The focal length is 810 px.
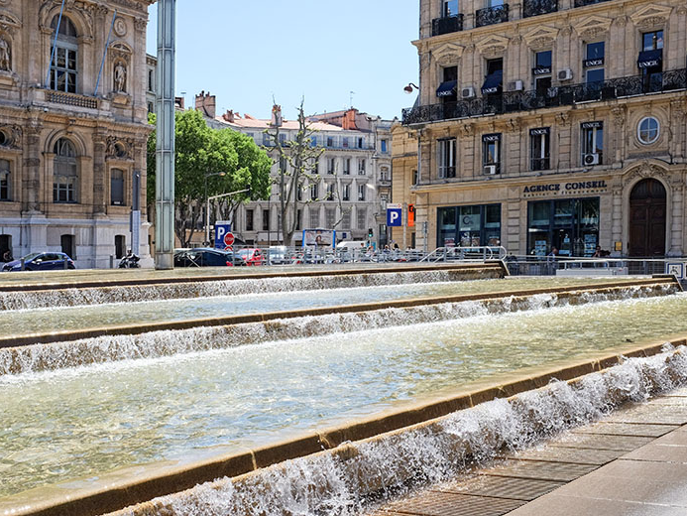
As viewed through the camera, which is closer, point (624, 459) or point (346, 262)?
point (624, 459)

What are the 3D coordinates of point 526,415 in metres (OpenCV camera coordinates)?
(1.41, 1.21, 6.21)

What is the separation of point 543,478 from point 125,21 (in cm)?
4986

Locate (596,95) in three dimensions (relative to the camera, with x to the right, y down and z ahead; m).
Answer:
(11.54, -7.40, 36.79)

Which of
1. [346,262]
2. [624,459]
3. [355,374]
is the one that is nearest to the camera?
[624,459]

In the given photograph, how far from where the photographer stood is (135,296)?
563 inches

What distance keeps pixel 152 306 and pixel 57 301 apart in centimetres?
155

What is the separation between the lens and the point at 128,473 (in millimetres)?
4175

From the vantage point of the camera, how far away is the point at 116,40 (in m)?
49.2

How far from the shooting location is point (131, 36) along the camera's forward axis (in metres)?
50.4

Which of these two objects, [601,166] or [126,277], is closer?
[126,277]

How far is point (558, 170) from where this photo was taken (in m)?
37.9

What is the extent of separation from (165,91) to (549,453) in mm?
18511

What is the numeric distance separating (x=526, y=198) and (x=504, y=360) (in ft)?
105

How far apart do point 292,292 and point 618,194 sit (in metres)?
23.5

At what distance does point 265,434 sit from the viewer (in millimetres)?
5148

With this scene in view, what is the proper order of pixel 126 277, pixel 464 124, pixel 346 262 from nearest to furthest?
pixel 126 277 → pixel 346 262 → pixel 464 124

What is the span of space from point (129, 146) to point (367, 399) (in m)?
47.2

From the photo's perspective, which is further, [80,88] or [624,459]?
[80,88]

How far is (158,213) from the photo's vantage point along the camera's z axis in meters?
22.4

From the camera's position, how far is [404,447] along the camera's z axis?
5196 mm

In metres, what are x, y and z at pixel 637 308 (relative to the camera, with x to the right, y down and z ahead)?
(5.43, 0.92, 14.86)

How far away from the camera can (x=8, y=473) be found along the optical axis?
4.59 meters
